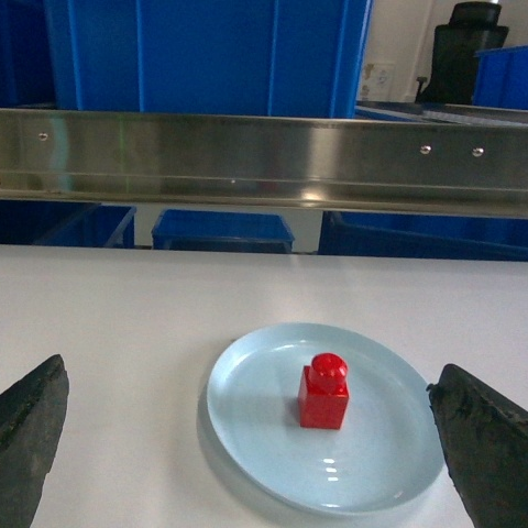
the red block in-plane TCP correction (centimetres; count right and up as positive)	(7, -17)
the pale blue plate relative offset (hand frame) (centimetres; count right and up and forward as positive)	(5, -20, 13)
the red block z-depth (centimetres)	32
